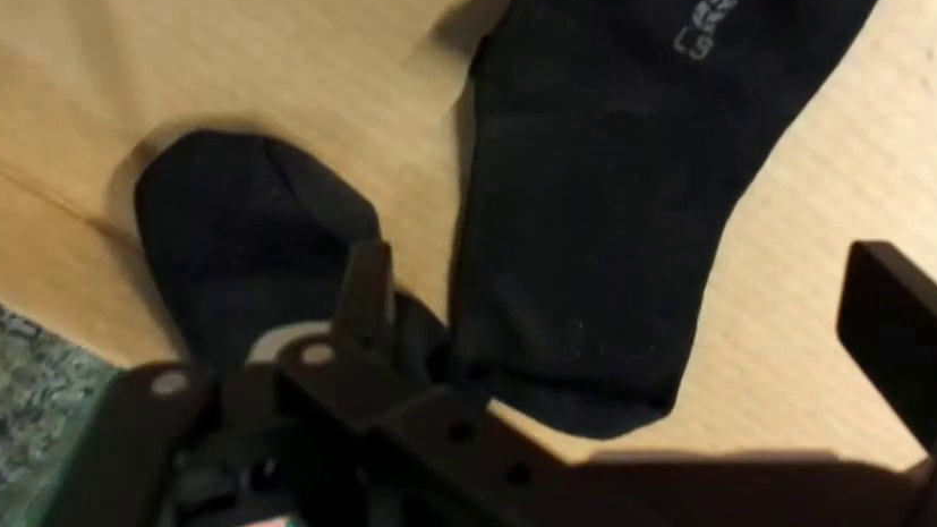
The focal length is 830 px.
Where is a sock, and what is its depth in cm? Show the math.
Pixel: (675, 31)
Edges: (499, 22), (766, 156)
Size in the image = sqrt((766 - 499)^2 + (156 - 22)^2) = 299 px
Real size ≈ 8.5 cm
Distance = focal length * real size / size in the image = 830 * 8.5 / 299 = 23.6 cm
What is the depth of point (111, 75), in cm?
23.5
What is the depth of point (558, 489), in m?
0.08
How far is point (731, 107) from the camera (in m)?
0.23
